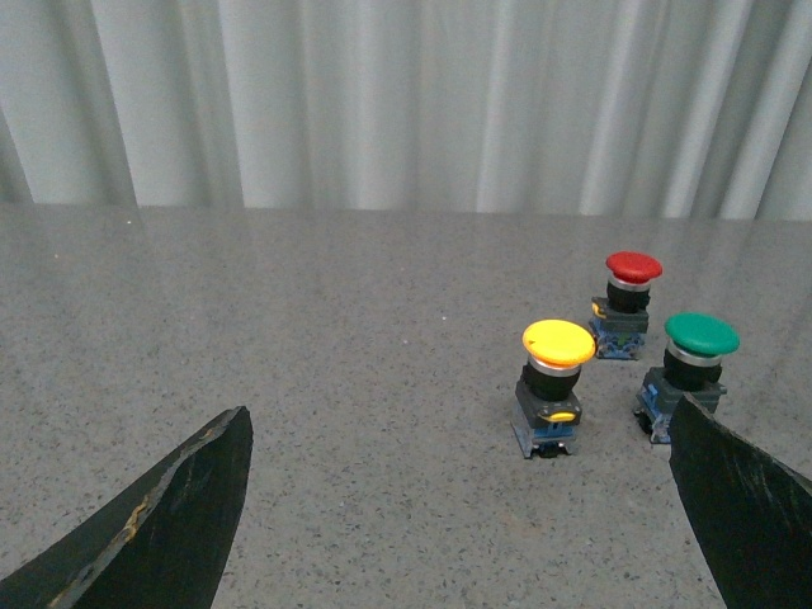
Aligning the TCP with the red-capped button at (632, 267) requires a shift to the right.
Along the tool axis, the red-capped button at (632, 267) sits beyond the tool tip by 243 mm.
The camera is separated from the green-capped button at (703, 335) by 277 mm.
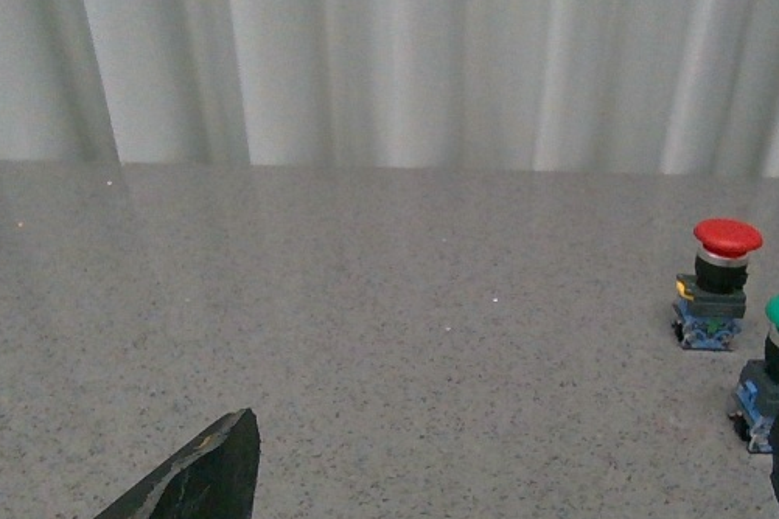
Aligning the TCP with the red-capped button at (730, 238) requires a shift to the right.
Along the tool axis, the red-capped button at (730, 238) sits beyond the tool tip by 242 mm.
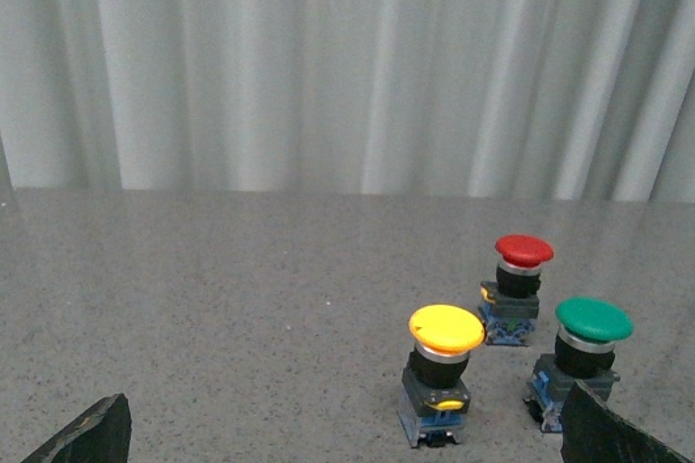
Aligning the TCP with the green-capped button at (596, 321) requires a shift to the right.
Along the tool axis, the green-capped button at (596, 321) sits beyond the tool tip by 156 mm.
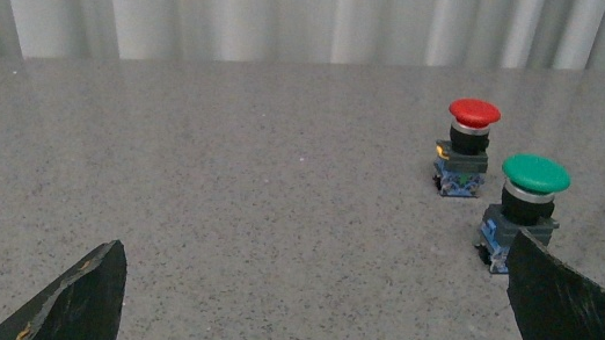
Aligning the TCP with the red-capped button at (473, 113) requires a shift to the right.
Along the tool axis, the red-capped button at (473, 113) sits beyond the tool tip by 244 mm.
